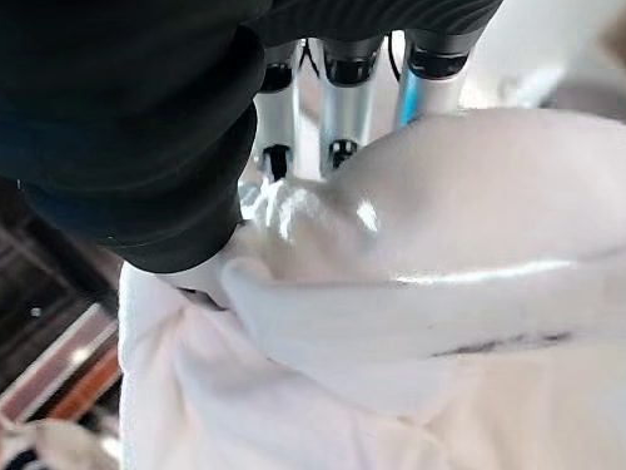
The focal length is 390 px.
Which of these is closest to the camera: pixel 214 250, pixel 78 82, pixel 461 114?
pixel 78 82

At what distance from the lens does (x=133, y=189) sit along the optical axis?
63 millimetres

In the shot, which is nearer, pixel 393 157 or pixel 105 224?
pixel 105 224

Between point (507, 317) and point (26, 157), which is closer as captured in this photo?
point (26, 157)

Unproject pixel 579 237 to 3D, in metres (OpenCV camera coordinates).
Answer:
(0.068, 0.001, 0.110)

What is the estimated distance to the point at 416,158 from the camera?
0.12 m

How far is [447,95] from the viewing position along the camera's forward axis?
0.13m

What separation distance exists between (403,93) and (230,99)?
88 millimetres

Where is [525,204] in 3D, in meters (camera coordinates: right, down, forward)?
(0.054, -0.007, 0.108)

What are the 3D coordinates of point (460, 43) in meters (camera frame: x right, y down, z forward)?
(0.038, -0.050, 0.112)

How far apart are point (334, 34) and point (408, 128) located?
1.60 inches

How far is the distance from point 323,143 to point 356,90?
0.03 meters

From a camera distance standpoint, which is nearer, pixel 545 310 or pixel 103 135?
pixel 103 135

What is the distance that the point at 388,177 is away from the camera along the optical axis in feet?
0.39

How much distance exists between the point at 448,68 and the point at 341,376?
9.3cm

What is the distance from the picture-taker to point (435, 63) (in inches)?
4.77

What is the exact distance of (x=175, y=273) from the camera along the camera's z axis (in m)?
0.09

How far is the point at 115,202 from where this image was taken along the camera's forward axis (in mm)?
63

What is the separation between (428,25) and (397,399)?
9.2 centimetres

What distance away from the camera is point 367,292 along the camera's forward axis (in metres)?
0.10

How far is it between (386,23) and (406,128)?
3.9 cm

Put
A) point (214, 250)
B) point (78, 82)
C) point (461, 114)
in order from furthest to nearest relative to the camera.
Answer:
point (461, 114)
point (214, 250)
point (78, 82)

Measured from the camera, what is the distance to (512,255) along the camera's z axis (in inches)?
4.15
